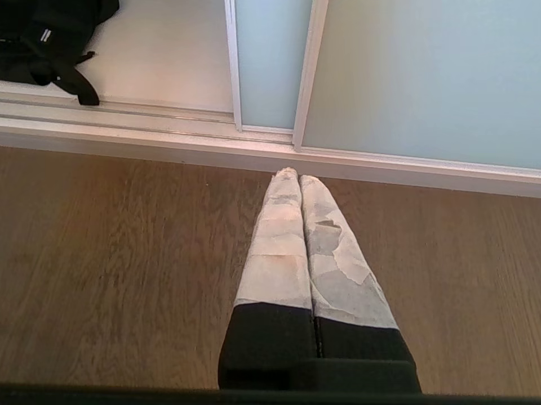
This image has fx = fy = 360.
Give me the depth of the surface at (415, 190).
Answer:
0.824 meters
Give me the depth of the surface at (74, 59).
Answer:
0.813 meters
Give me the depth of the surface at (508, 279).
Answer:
0.753 meters
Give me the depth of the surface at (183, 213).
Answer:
0.778 meters
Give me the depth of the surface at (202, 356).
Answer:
0.657 meters
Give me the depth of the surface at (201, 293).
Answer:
0.707 meters
